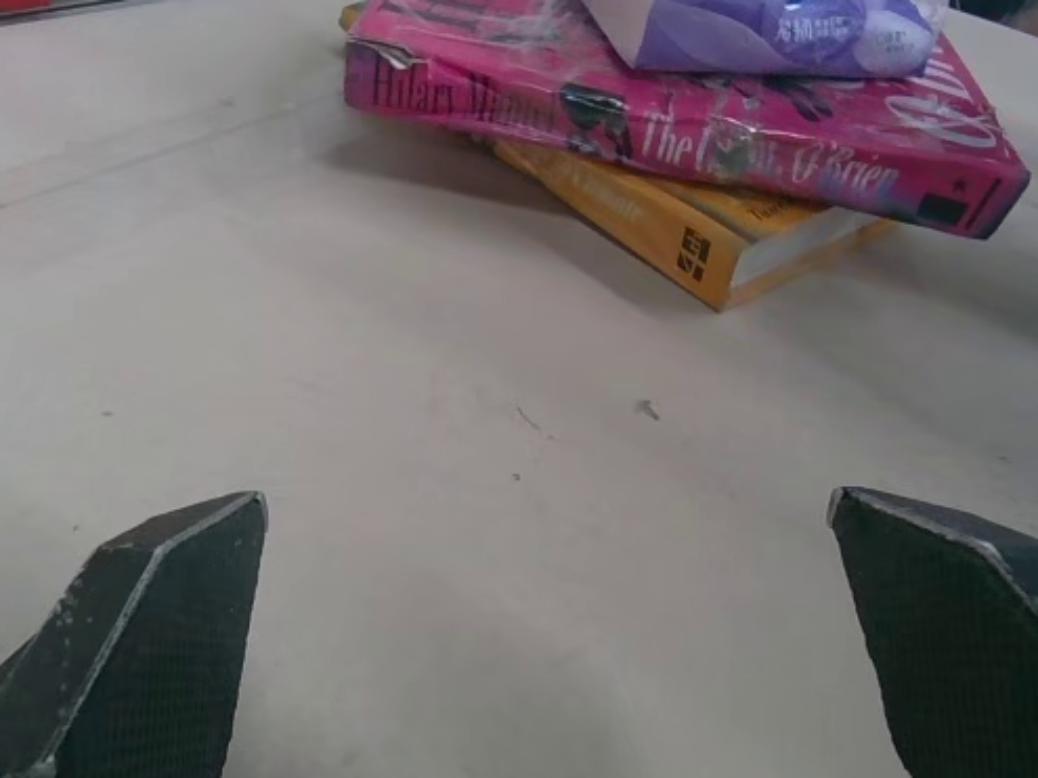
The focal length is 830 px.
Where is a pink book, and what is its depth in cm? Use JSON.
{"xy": [749, 139], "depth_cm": 27.6}
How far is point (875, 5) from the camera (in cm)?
30.1
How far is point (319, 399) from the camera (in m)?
0.224
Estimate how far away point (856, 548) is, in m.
0.094
